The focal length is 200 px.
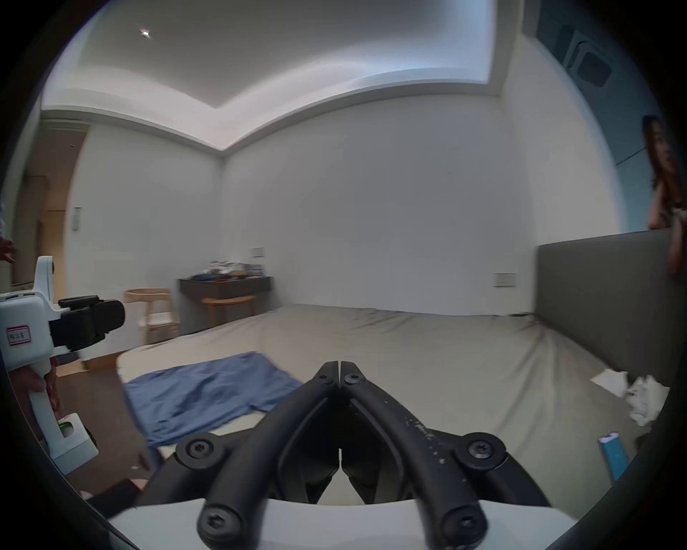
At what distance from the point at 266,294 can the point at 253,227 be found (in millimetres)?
732

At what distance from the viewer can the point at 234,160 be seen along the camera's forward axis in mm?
2143

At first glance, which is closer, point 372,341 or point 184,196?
point 372,341

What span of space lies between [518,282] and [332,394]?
63.48 inches

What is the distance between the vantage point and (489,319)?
1097mm

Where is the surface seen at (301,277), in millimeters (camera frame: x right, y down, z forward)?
(-386, 15, 1816)

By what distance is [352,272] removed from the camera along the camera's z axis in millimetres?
1613

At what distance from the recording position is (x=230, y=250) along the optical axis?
2.21m

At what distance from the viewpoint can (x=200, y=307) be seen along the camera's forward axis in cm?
202.8

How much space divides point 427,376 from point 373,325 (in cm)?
60.3

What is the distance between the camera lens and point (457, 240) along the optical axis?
4.186ft

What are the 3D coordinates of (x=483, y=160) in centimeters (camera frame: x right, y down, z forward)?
(105.0, -86.8, 112.9)

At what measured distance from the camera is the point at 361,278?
158.7 cm

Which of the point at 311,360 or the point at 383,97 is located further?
the point at 383,97

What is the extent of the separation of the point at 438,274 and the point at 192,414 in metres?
1.51

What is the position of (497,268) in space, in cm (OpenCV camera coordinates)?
(108.1, -4.9, 116.7)

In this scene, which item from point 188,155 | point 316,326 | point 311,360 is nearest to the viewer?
point 311,360

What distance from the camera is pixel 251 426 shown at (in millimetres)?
373

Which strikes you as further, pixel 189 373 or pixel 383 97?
pixel 383 97

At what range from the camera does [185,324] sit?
1834mm

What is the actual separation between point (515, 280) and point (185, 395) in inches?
72.75

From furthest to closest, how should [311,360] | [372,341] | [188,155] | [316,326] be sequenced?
1. [188,155]
2. [316,326]
3. [372,341]
4. [311,360]

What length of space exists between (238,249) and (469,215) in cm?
231.1
